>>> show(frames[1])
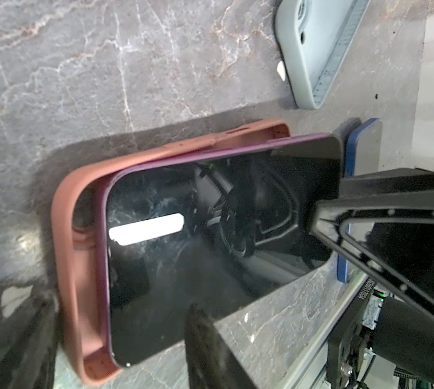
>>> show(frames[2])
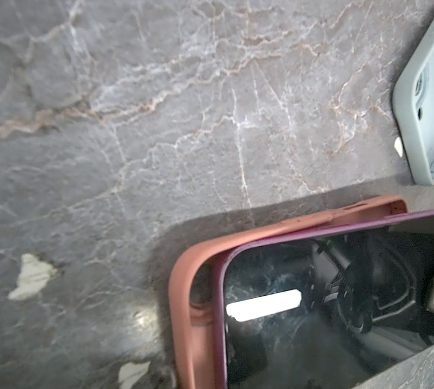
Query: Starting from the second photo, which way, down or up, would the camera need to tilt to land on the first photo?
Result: down
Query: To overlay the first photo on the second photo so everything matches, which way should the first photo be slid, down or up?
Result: down
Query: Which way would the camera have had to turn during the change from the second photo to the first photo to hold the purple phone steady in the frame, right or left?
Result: left
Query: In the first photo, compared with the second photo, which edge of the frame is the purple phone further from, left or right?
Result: right
